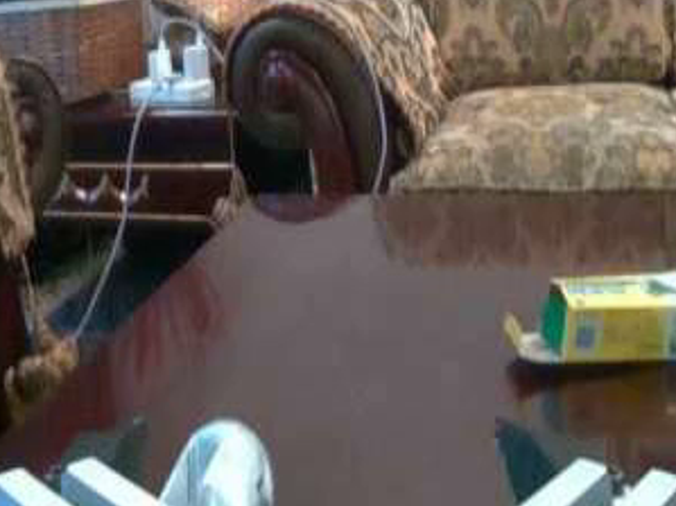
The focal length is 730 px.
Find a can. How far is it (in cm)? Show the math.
Location: (222, 475)
Endpoints: (170, 469), (272, 469)
Apparent size = 272 - 170 = 102 px
True size ≈ 5.5 cm
Depth = focal length * true size / apparent size = 730 * 5.5 / 102 = 39.4 cm
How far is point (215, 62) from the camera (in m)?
1.674
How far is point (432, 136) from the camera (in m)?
1.458
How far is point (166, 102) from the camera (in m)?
1.645
